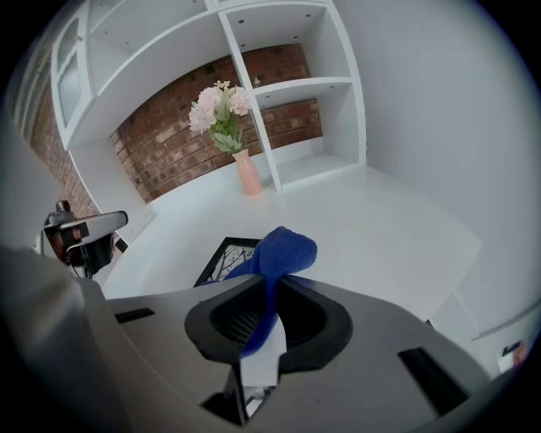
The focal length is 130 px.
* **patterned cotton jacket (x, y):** Not visible
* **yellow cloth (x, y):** No yellow cloth in this image
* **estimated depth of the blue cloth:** 113 mm
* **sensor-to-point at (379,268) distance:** 131 mm
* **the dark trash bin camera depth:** No dark trash bin in this image
